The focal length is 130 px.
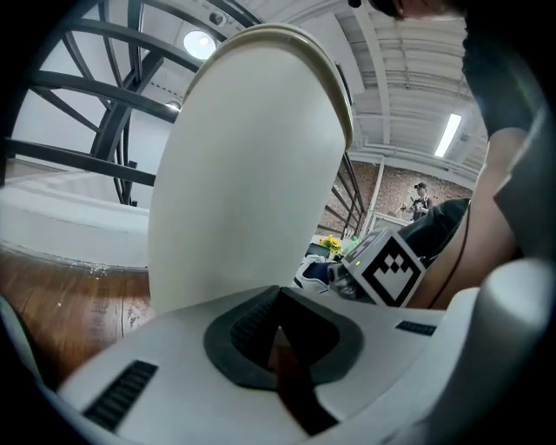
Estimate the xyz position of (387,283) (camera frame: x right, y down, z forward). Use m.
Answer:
(0.099, 0.058, 0.092)

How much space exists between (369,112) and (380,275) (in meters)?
4.275

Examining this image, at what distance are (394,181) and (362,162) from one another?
1262mm

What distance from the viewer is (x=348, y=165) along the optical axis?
1.417m

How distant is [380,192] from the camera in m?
3.554

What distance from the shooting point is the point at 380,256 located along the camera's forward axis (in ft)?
0.337

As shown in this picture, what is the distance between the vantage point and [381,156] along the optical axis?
3.438 meters

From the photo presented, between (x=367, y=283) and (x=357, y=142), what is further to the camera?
(x=357, y=142)

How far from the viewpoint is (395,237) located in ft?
0.341

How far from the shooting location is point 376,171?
362.1 cm

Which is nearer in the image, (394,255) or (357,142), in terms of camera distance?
(394,255)

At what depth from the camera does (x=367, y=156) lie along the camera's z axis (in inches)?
146.25

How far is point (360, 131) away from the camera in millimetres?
3083

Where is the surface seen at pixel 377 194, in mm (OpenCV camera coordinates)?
(3133, -843, 3547)

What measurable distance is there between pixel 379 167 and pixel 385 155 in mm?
472

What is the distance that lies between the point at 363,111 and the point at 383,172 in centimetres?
208.6

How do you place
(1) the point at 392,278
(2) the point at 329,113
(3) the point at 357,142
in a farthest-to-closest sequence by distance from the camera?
(3) the point at 357,142 > (2) the point at 329,113 > (1) the point at 392,278

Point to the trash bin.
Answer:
(248, 175)
